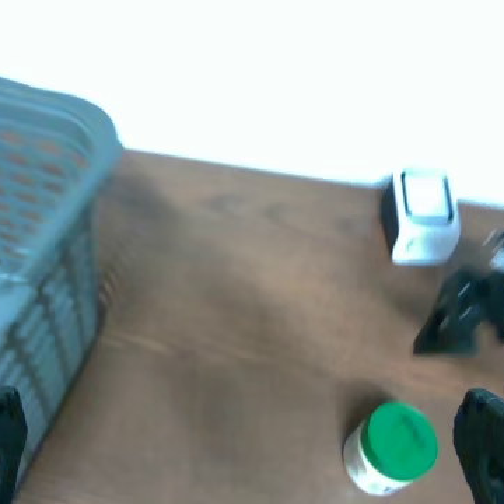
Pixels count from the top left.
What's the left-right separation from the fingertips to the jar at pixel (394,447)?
Right 14.2 centimeters.
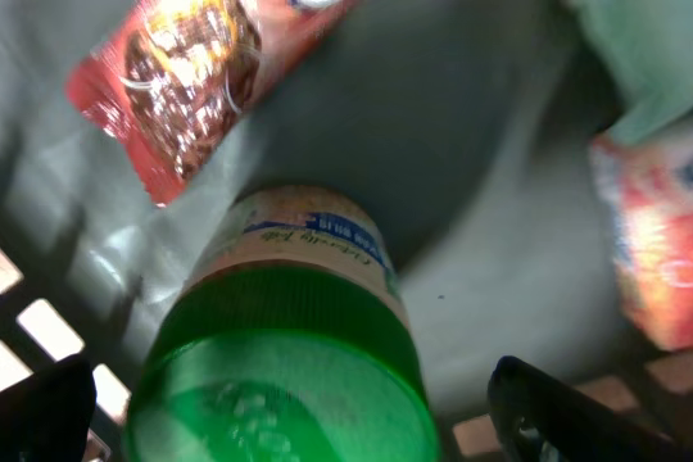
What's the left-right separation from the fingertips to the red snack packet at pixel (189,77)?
Left 2.8 centimeters.
